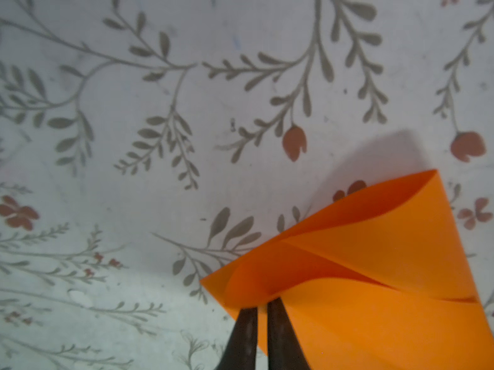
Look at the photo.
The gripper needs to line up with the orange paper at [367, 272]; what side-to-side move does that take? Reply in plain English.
The side offset from the fingertips to the orange paper at [367, 272] works out to 0.042 m right.

